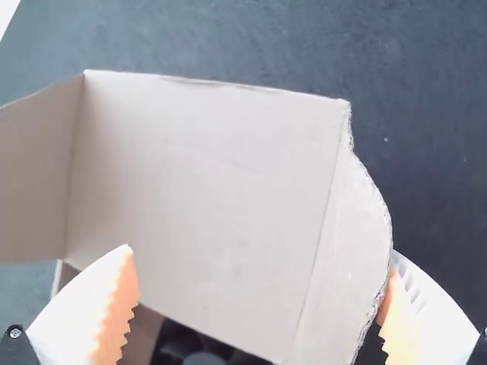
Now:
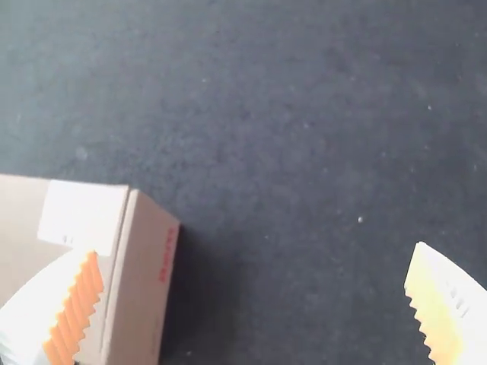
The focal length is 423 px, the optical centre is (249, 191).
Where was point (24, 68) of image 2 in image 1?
[120, 55]
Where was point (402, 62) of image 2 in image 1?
out of view
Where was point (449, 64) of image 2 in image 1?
out of view
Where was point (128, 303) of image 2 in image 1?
out of view
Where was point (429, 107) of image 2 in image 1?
out of view
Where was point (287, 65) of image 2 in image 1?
out of view
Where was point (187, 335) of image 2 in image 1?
out of view
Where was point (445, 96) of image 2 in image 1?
out of view
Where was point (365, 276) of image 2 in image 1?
out of view
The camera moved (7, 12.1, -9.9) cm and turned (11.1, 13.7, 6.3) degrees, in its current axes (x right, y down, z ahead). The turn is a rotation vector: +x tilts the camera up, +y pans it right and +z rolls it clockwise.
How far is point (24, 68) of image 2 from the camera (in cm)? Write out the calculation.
Same point in image 1: (120, 55)
Lens distortion: too large to triangulate
Estimated depth ≈ 46.3 cm
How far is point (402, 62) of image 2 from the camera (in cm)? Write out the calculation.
Same point in image 1: out of view, so can't triangulate
Estimated depth ≈ 36.5 cm
